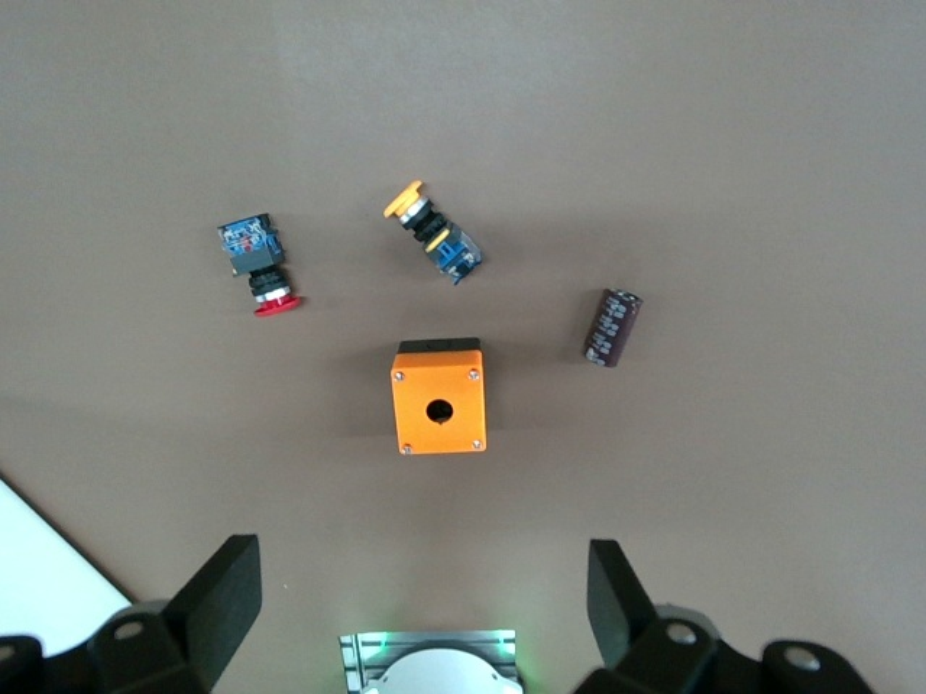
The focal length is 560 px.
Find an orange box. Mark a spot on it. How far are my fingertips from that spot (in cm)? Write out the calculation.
Where the fingertips would meet: pixel (429, 553), depth ≈ 16.4 cm
Orange box: pixel (439, 379), depth ≈ 44.0 cm
Forward = object depth - fingertip depth = 44.0 - 16.4 = 27.6 cm
Right of the fingertips ≈ -1.1 cm
Down from the fingertips ≈ -3.6 cm
Distance = √(forward² + right² + down²) = √(27.6² + (-1.1)² + (-3.6)²) = 27.9 cm
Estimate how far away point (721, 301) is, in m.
0.479
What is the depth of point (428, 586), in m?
0.599
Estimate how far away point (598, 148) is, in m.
0.432
